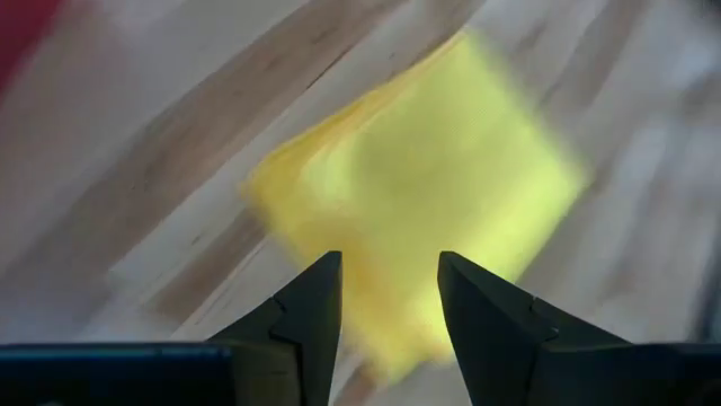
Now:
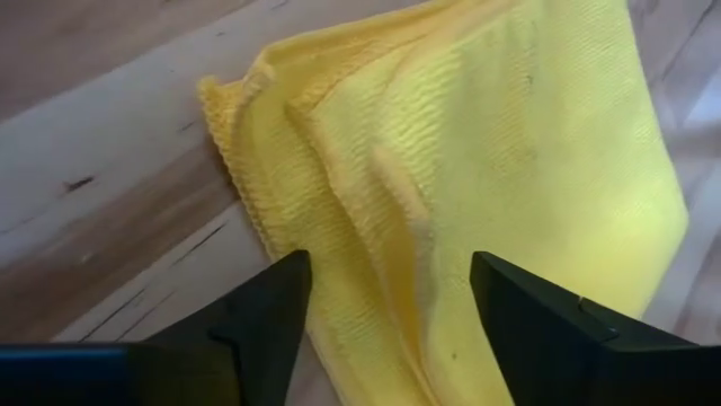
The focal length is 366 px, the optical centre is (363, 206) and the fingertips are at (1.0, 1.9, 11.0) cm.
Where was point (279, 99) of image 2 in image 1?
[279, 178]
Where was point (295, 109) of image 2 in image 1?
[287, 182]
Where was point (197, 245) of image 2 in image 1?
[251, 259]
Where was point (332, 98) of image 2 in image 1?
[304, 171]
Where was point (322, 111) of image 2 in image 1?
[300, 180]
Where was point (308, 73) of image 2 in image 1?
[291, 161]
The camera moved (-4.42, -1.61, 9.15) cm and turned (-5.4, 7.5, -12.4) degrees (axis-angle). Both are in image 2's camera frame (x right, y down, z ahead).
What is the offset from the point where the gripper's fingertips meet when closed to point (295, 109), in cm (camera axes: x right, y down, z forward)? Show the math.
Match in image 1: (287, 182)
Lens distortion: small
With the camera's turn undone = (287, 182) rotated by (5.4, -7.5, 12.4) degrees = (246, 124)
Parallax in x = 246 - 295 = -49 px
Pixels from centre = 246 - 363 = -117 px
Depth = (focal length * move right - pixels from centre * move ahead) / parallax = (366 * (-4.42) - (-117) * 9.15) / (-49) = (-1617.72 - (-1070.55)) / (-49) = -547.17 / (-49) = 11.2 cm
Right of the camera = (x - centre x) * depth / focal length = (295 - 363) * 11.2 / 366 = -2.1 cm
Down from the camera = (y - centre y) * depth / focal length = (109 - 206) * 11.2 / 366 = -3.0 cm
From the fingertips = (right, down, depth) - fingertips = (-2.1, -3.0, 11.2) - (1.0, 1.9, 11.0) = (-3.1, -4.9, 0.2) cm
If I closed now, would that point be between the fingertips? no
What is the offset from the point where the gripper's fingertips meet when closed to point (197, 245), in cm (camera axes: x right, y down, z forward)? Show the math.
Match in image 1: (251, 259)
Lens distortion: small
With the camera's turn undone = (251, 259) rotated by (5.4, -7.5, 12.4) degrees = (192, 195)
Parallax in y = 195 - 245 = -50 px
Pixels from centre = 195 - 206 = -11 px
Depth = (focal length * move down - pixels from centre * move ahead) / parallax = (366 * (-1.61) - (-11) * 9.15) / (-50) = (-589.26 - (-100.65)) / (-50) = -488.61 / (-50) = 9.8 cm
Right of the camera = (x - centre x) * depth / focal length = (197 - 363) * 9.8 / 366 = -4.4 cm
Down from the camera = (y - centre y) * depth / focal length = (245 - 206) * 9.8 / 366 = 1.0 cm
From the fingertips = (right, down, depth) - fingertips = (-4.4, 1.0, 9.8) - (1.0, 1.9, 11.0) = (-5.4, -0.9, -1.2) cm
If I closed now, would that point be between the fingertips? no
